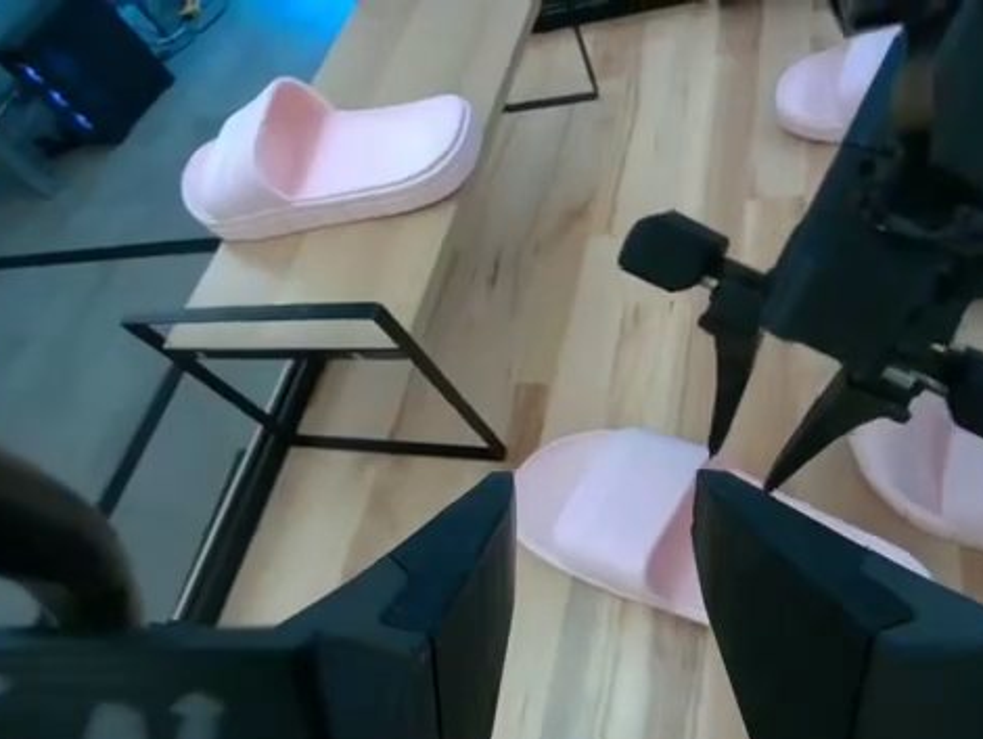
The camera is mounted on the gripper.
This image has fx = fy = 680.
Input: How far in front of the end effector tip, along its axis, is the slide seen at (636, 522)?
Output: 9.1 in forward.
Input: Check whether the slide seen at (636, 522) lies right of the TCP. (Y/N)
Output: Y
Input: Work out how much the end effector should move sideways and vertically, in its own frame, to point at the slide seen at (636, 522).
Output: 1.5 in right, then 5.7 in down.
